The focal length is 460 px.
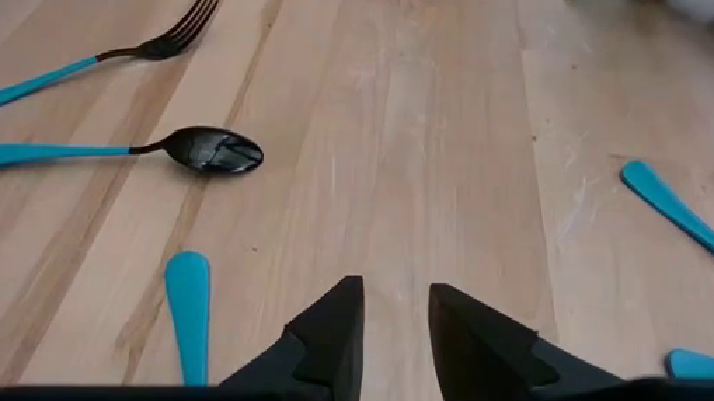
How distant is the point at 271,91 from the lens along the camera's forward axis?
0.998 ft

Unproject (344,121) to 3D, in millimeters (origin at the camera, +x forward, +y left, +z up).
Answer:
(289, 8, 50)

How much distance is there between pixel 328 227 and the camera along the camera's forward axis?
24.0 centimetres

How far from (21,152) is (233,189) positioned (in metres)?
0.126

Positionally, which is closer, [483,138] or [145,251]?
[145,251]

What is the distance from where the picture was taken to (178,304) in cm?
21.1

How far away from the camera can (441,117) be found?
0.294 metres

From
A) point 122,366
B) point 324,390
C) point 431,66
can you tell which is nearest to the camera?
point 324,390

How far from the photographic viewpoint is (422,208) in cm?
24.9

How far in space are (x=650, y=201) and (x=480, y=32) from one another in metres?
0.176

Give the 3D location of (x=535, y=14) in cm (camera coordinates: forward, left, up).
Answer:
(36.9, -14.3, 14.9)

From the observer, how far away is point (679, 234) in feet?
0.795

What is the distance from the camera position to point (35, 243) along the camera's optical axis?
23.0cm

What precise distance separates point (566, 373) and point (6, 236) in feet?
0.890

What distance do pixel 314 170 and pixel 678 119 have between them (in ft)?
0.788

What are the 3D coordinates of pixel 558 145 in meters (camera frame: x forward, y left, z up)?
(0.281, -0.125, 0.034)

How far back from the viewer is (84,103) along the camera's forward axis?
29.4cm

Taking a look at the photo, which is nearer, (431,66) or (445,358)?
(445,358)

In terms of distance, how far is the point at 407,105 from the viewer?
29.9cm

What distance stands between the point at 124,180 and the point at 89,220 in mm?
30

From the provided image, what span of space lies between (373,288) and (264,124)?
0.426ft

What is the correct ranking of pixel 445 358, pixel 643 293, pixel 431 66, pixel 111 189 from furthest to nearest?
pixel 431 66
pixel 111 189
pixel 643 293
pixel 445 358

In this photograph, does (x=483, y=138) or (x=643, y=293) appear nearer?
(x=643, y=293)
